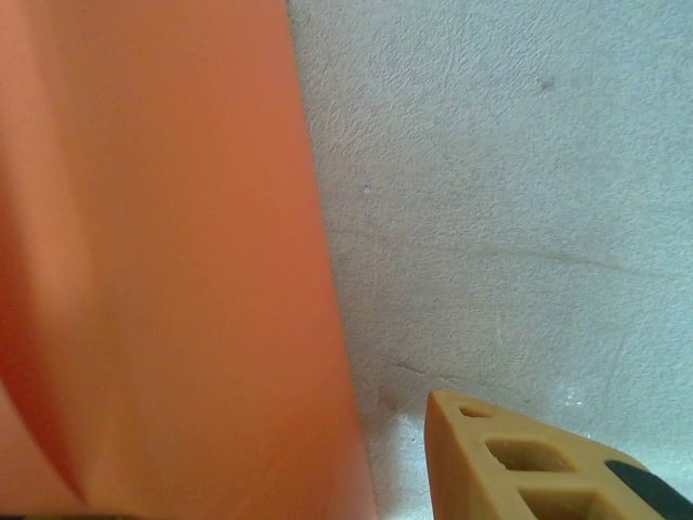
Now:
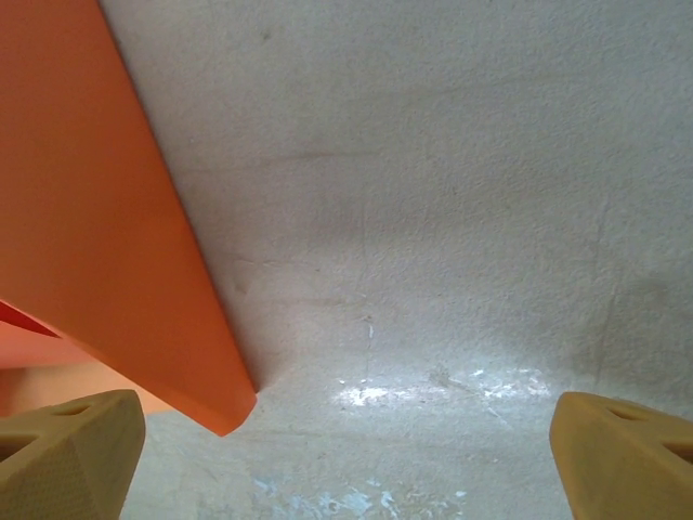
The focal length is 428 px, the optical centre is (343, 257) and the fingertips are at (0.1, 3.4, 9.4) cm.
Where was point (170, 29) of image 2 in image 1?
[377, 26]
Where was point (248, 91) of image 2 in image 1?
[491, 150]
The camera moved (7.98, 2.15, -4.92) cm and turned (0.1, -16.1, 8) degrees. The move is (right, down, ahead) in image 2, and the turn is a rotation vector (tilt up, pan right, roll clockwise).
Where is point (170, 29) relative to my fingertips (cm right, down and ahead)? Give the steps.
In image 1: (377, 26)
Lens distortion: small
Without the rotation = (377, 26) rotated by (-0.1, 16.1, -8) degrees = (468, 3)
Parallax in x = 468 − 170 = 298 px
Pixels from centre = 468 − 343 = 125 px
Depth = (focal length × move right − pixels from centre × move ahead) / parallax = (428 × 7.98 − 125 × (-4.92)) / 298 = (3415.44 − (-615)) / 298 = 4030.44 / 298 = 13.5 cm
Right of the camera = (x − centre x) × depth / focal length = (170 − 343) × 13.5 / 428 = -5.5 cm
Down from the camera = (y − centre y) × depth / focal length = (29 − 257) × 13.5 / 428 = -7.2 cm
From the fingertips = (right, down, depth) − fingertips = (-5.5, -7.2, 13.5) − (0.1, 3.4, 9.4) = (-5.6, -10.6, 4.1) cm
Between the fingers? no
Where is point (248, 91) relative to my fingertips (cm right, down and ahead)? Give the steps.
In image 1: (491, 150)
Lens distortion: small
Without the rotation = (491, 150) rotated by (-0.1, 16.1, -8) degrees = (624, 103)
Parallax in x = 624 − 248 = 376 px
Pixels from centre = 624 − 343 = 281 px
Depth = (focal length × move right − pixels from centre × move ahead) / parallax = (428 × 7.98 − 281 × (-4.92)) / 376 = (3415.44 − (-1382.52)) / 376 = 4797.96 / 376 = 12.8 cm
Right of the camera = (x − centre x) × depth / focal length = (248 − 343) × 12.8 / 428 = -2.8 cm
Down from the camera = (y − centre y) × depth / focal length = (91 − 257) × 12.8 / 428 = -5.0 cm
From the fingertips = (right, down, depth) − fingertips = (-2.8, -5.0, 12.8) − (0.1, 3.4, 9.4) = (-2.9, -8.4, 3.4) cm
Between the fingers? no
